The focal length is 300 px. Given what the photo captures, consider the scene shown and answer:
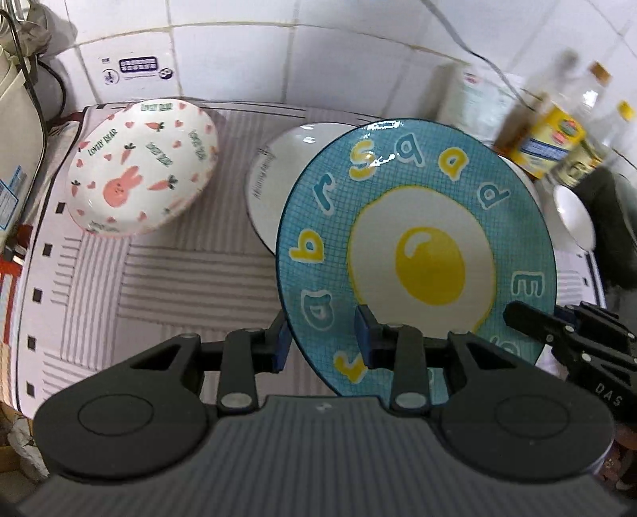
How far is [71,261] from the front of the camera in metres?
0.259

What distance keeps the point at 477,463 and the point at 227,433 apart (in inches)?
1.92

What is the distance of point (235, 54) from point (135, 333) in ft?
1.091

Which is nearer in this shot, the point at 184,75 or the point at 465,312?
the point at 465,312

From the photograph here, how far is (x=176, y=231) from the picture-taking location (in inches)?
12.05

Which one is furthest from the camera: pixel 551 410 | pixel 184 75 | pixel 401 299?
pixel 184 75

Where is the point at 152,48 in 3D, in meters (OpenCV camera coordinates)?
(-0.196, -0.249, 0.226)

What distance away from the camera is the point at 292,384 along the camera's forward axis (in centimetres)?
27.4

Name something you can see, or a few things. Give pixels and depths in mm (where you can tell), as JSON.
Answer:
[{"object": "striped mat", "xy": [179, 278], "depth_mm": 290}, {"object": "blue plate", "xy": [418, 223]}, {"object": "bunny-and-carrot bowl", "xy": [139, 167]}, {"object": "white dish", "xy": [271, 179]}]

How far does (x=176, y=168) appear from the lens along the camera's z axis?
316mm

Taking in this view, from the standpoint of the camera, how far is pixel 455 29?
272 millimetres

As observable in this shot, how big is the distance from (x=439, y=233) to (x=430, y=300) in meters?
0.050

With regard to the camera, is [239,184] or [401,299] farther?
[239,184]

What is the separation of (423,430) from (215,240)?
306 millimetres

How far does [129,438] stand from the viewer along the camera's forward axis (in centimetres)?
4.3

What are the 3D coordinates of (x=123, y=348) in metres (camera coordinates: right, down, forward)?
(-0.205, 0.084, 0.245)

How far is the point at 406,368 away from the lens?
7.8cm

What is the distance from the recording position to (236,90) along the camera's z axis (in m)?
0.324
